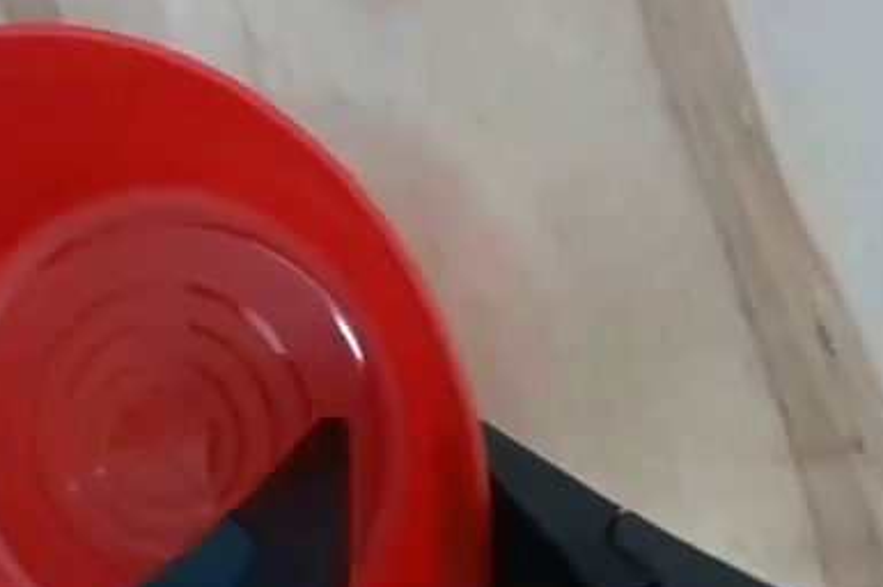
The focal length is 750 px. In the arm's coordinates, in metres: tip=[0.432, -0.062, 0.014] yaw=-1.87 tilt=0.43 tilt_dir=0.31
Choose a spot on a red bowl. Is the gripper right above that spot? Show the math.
Red bowl: pixel (44, 280)
Where the gripper would land: (418, 454)
Gap right in the picture ≈ -0.068 m
Gap up in the picture ≈ 0.028 m
Picture right, in the arm's axes = (cos(yaw), sin(yaw)) = (cos(-1.87), sin(-1.87)) = (-0.295, -0.956)
Picture up, in the arm's axes = (-sin(yaw), cos(yaw)) = (0.956, -0.295)
Move = gap right × picture right + gap up × picture up = -0.068 × (-0.295, -0.956) + 0.028 × (0.956, -0.295) = (0.047, 0.057) m
Goal = tip + move = (0.432, -0.062) + (0.047, 0.057) = (0.479, -0.005) m
Distance to move = √(0.047² + 0.057²) = 0.074 m
Lined up (within 0.02 m)? 0.074 ≥ 0.02, so no
